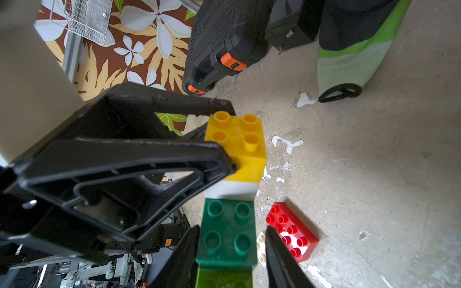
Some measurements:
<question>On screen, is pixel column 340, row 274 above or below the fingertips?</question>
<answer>Below.</answer>
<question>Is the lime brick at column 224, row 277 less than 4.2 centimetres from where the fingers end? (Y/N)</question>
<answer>Y.</answer>
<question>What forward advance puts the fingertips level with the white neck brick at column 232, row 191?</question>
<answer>Approximately 1.0 centimetres.</answer>
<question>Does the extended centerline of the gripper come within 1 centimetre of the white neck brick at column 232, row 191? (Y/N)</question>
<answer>N.</answer>
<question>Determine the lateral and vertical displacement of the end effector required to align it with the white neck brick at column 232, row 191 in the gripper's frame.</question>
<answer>0.1 centimetres to the right; 2.3 centimetres up.</answer>
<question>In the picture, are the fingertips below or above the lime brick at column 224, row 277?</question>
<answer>Above.</answer>
